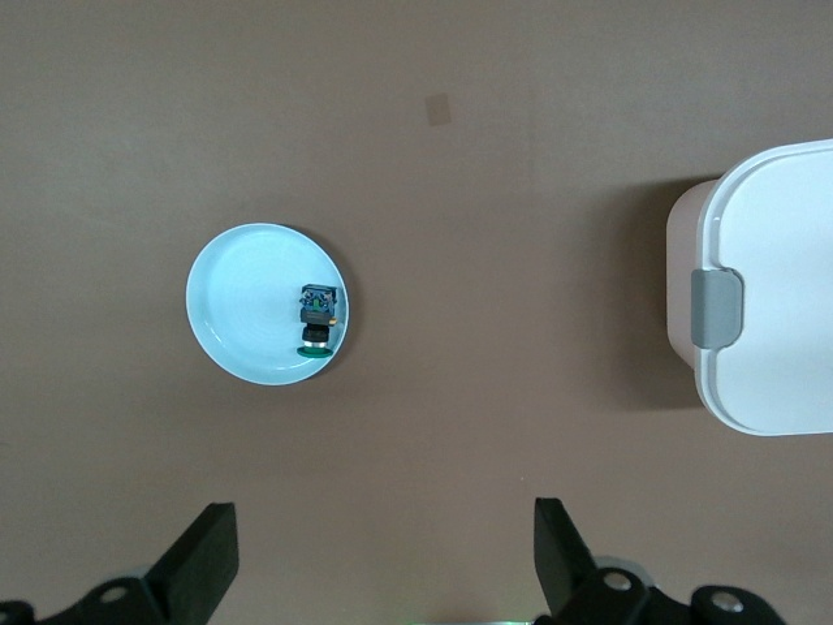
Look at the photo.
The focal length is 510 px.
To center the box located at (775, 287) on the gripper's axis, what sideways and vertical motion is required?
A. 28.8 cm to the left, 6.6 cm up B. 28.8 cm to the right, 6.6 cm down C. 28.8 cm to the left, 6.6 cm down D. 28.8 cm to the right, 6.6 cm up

D. 28.8 cm to the right, 6.6 cm up

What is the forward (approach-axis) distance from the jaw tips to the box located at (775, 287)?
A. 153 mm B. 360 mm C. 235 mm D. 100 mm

C. 235 mm

